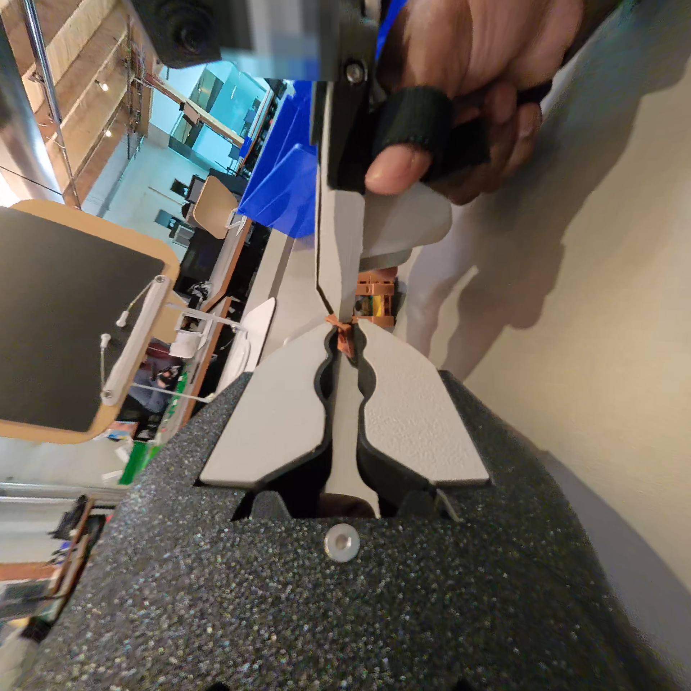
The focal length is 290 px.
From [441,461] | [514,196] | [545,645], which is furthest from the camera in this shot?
[514,196]

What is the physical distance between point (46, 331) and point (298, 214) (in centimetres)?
40.1

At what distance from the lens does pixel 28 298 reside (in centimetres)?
42.0

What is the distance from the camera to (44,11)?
11.623ft

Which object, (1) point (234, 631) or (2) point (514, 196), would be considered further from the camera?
(2) point (514, 196)

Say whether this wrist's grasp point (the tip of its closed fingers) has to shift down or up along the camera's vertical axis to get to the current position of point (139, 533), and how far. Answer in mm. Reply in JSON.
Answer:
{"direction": "down", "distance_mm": 45}

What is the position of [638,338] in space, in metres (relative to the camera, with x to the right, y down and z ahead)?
(0.111, -0.003, 0.110)

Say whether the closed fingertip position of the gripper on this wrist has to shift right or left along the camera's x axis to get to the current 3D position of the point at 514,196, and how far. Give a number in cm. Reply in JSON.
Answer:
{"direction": "right", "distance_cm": 10.3}

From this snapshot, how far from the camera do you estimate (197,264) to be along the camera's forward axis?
237.8 cm

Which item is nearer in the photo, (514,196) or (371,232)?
(371,232)

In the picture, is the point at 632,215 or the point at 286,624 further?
the point at 632,215

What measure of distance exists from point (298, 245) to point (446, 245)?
331 mm

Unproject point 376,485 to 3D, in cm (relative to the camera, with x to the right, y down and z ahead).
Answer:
(0.8, 3.6, 7.4)

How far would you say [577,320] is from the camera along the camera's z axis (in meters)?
0.128

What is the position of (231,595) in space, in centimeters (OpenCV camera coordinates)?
(-1.7, 3.8, 4.4)

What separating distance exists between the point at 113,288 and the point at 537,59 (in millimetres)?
563

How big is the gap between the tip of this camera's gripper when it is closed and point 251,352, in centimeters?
37.4

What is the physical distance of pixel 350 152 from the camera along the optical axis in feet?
0.364

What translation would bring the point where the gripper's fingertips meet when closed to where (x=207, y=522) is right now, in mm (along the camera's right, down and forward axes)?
(-26, 44, -88)

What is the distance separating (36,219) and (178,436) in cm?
60.5

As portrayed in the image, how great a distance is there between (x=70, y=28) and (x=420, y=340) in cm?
710.8

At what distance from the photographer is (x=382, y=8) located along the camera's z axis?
0.135 metres

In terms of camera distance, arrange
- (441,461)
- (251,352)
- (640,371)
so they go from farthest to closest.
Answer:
(251,352) > (640,371) > (441,461)

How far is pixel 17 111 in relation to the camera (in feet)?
8.403

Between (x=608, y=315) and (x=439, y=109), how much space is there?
0.348 ft

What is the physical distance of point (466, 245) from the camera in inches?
7.63

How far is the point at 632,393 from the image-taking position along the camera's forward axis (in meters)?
0.106
